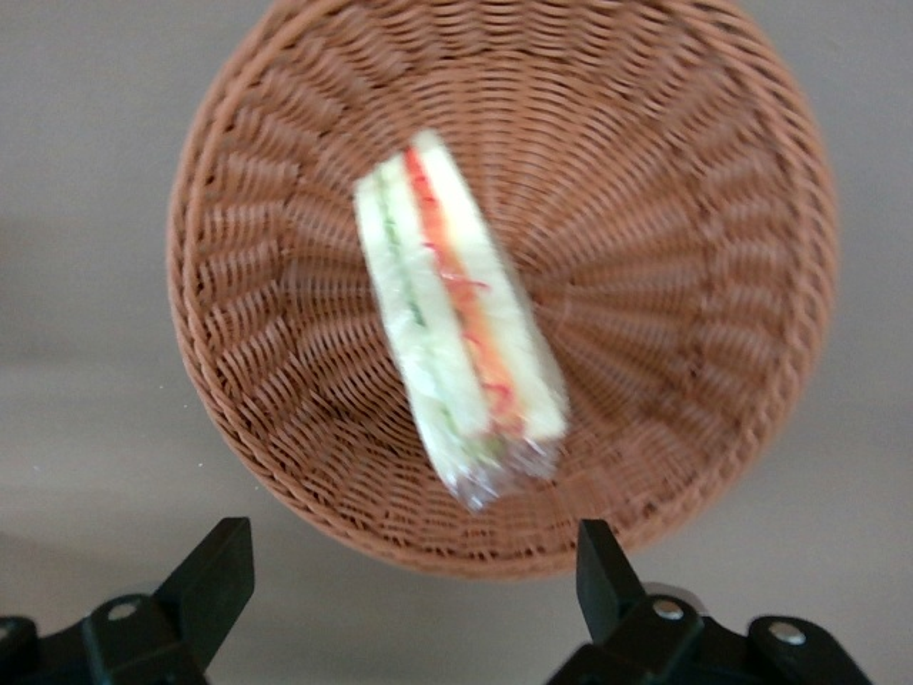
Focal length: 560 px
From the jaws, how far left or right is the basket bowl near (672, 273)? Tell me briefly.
Estimate: 12.0 cm right.
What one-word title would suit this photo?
Lunch
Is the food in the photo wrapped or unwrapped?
It is wrapped in clear plastic.
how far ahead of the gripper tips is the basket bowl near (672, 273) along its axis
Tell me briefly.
Approx. 12.8 cm.
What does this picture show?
A wrapped sandwich lies in a round brown wicker basket on a grey surface, with two black gripper fingers at the bottom edge.
